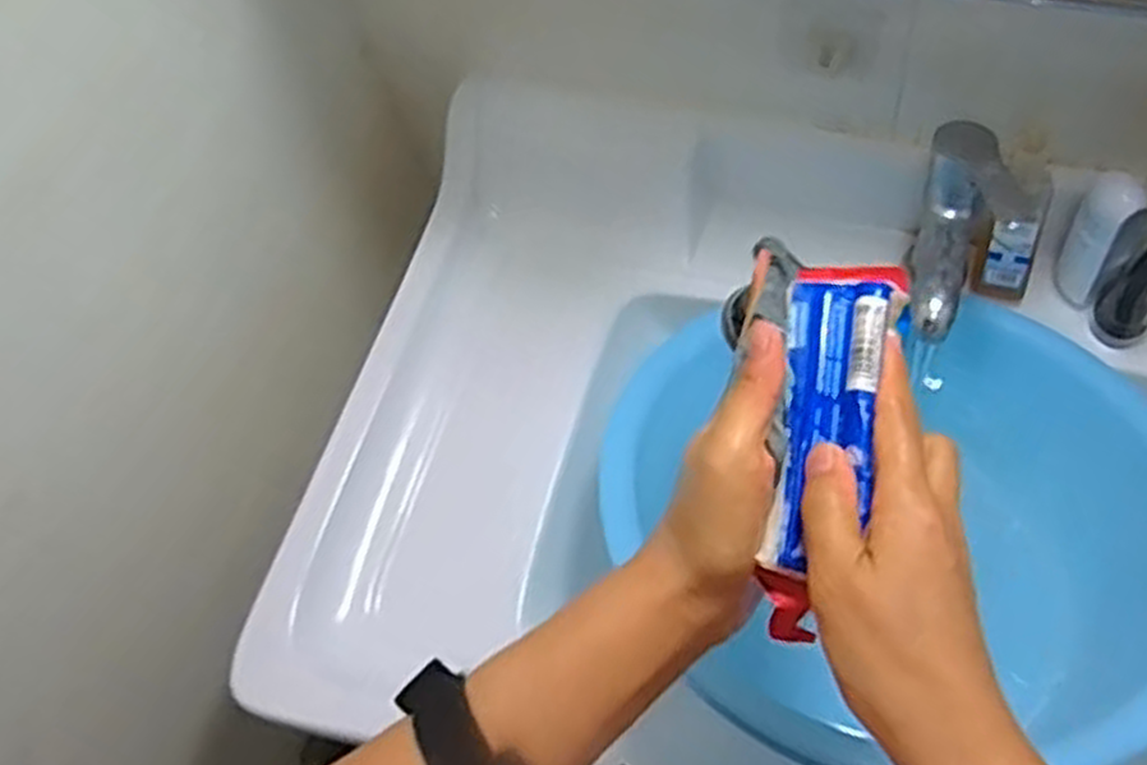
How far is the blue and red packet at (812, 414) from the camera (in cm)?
37.8
